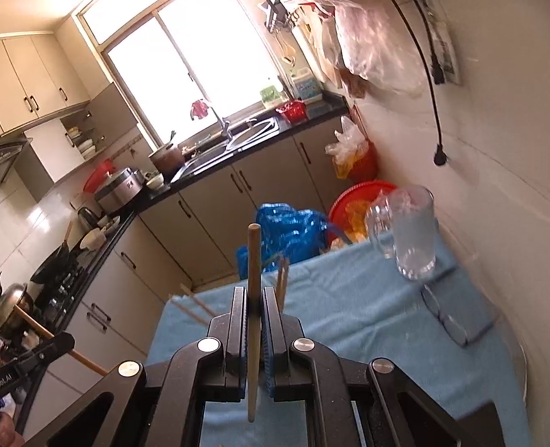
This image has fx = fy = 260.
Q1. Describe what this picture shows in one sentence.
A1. A black gripper and an upright wooden stick are in front of a blue-covered table in a kitchen with pale cabinets, dark countertops and a bright window above the sink.

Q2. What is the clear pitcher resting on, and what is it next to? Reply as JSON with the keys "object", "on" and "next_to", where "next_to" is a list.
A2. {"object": "clear pitcher", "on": "blue-covered table", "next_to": ["eyeglasses", "red basin"]}

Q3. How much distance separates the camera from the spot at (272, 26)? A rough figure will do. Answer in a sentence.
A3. Judging by eye, the spot at (272, 26) is 4 ft from the camera.

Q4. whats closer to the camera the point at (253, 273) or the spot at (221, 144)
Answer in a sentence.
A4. Of the spot at (221, 144) and the point at (253, 273), the one nearer the lens is the point at (253, 273).

